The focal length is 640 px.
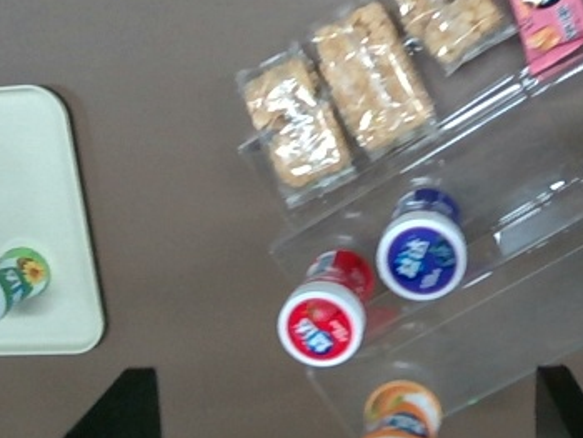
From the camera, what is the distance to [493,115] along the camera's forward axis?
519mm

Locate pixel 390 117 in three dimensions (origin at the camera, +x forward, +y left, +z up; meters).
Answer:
(0.498, -0.078, 0.080)

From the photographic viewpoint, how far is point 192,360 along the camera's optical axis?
67.0cm

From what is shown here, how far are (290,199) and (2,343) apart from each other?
0.37m

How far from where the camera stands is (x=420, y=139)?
20.84 inches

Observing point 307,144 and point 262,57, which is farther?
point 262,57

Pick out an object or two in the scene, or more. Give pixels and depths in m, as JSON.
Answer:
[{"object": "tray", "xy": [39, 185], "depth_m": 0.656}]

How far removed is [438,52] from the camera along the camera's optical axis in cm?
47.0

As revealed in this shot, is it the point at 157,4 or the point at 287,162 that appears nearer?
the point at 287,162

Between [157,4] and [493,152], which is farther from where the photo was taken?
[157,4]

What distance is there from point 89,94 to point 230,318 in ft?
0.81

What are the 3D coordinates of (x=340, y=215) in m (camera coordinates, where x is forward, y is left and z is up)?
(0.573, -0.044, 0.003)

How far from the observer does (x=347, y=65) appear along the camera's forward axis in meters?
0.50

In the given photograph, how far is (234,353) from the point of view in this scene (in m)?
0.66

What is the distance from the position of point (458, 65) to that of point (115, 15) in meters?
0.31

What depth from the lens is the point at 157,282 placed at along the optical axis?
0.65 metres

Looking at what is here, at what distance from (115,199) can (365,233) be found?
9.52 inches

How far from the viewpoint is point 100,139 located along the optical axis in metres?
0.63
